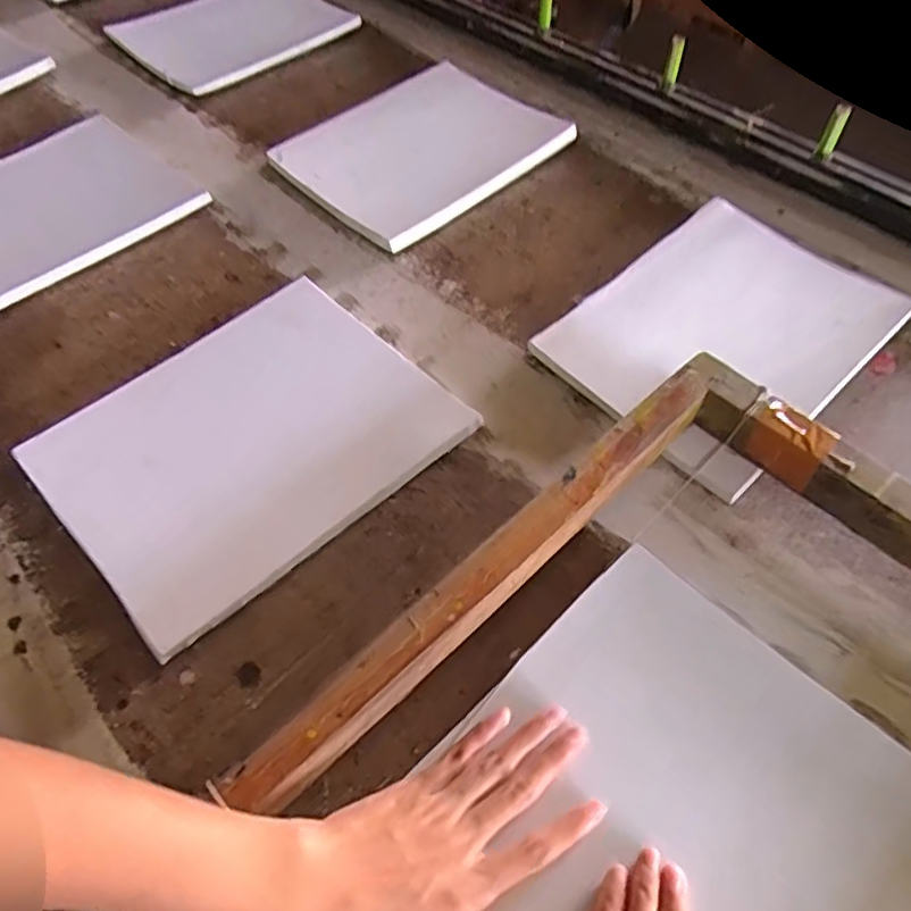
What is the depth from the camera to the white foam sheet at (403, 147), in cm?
72.8
